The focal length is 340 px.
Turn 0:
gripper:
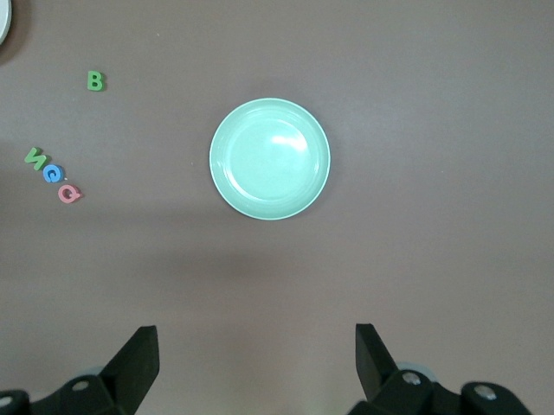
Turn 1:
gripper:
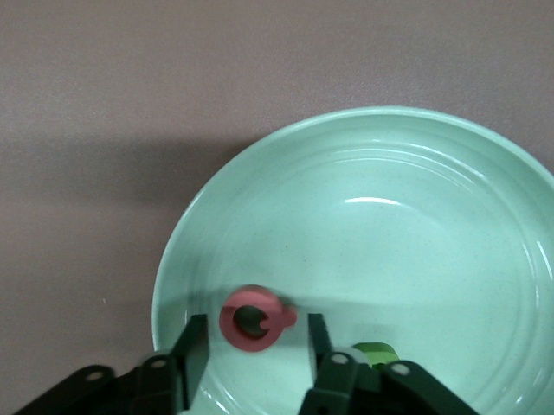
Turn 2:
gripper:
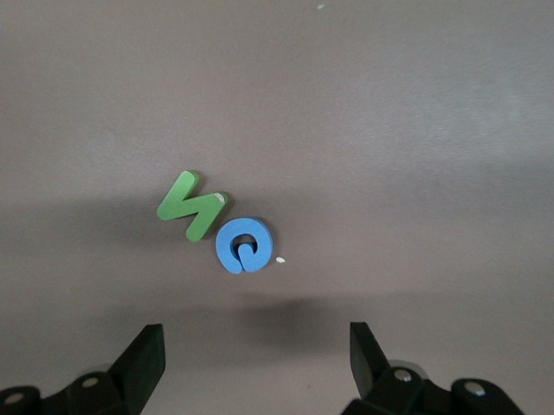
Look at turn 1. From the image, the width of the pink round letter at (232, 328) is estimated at 31 mm.
